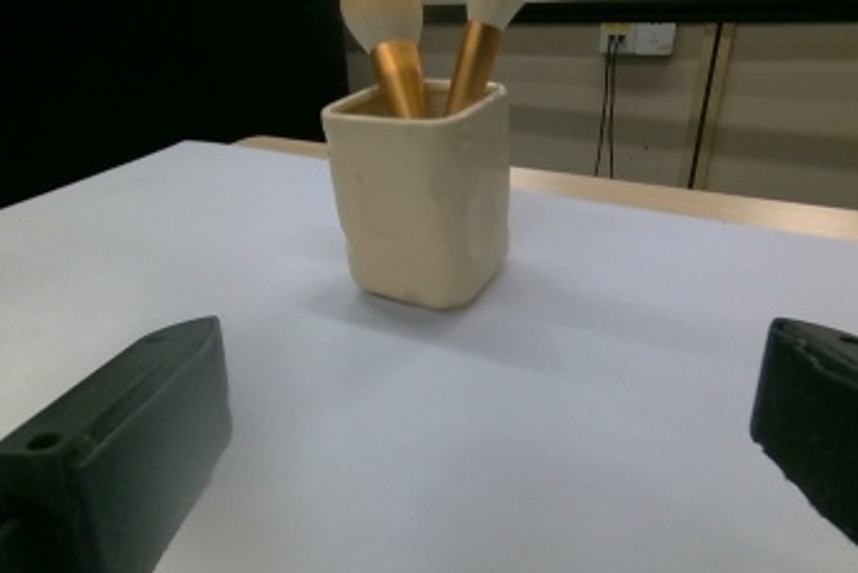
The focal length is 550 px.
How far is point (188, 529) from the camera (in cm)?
20.3
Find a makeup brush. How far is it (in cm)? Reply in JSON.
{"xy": [386, 31], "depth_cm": 29.5}
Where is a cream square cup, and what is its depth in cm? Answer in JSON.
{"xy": [418, 168], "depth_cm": 25.7}
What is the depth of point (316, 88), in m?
1.386
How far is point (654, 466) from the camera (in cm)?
21.1
